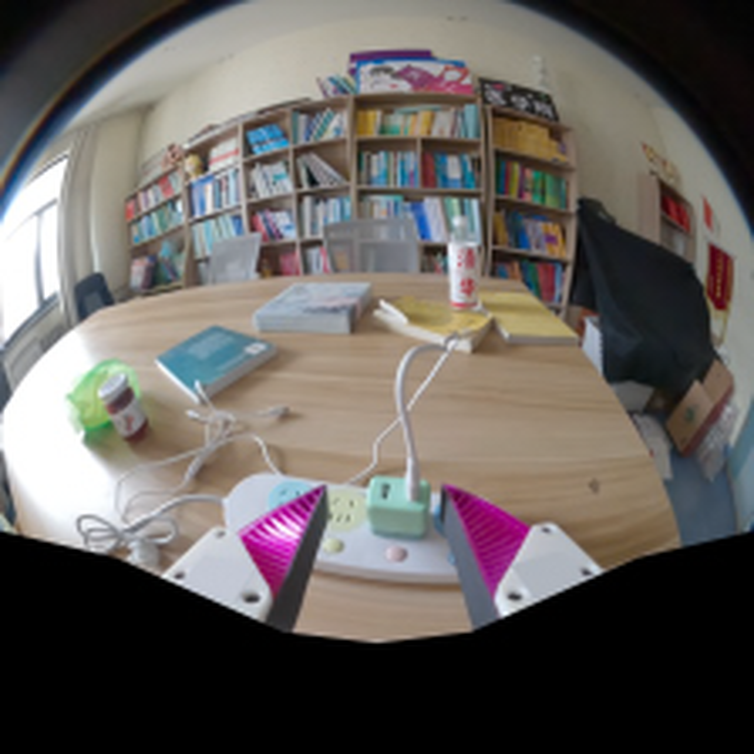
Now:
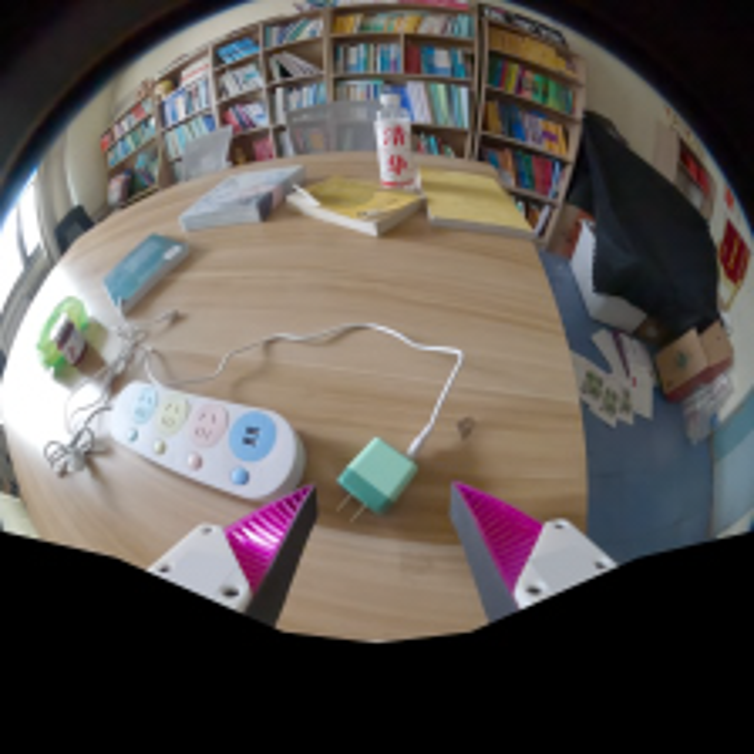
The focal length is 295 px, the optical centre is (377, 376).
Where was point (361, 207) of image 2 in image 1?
[449, 326]
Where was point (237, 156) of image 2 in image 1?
[264, 268]
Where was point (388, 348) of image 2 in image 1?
[522, 441]
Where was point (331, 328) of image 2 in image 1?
[469, 429]
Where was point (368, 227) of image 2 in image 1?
[463, 344]
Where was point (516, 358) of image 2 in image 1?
[604, 434]
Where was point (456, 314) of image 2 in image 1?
[556, 410]
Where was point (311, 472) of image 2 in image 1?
hidden
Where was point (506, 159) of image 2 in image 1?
[514, 272]
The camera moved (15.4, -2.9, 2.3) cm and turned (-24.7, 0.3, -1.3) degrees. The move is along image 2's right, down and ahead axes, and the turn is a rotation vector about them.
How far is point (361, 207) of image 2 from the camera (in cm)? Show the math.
Same point in image 1: (449, 326)
Lens distortion: too large to triangulate
Depth by eye ~ 41.1 cm
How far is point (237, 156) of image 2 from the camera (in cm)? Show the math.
Same point in image 1: (264, 268)
Lens distortion: too large to triangulate
Depth by eye ~ 135.6 cm
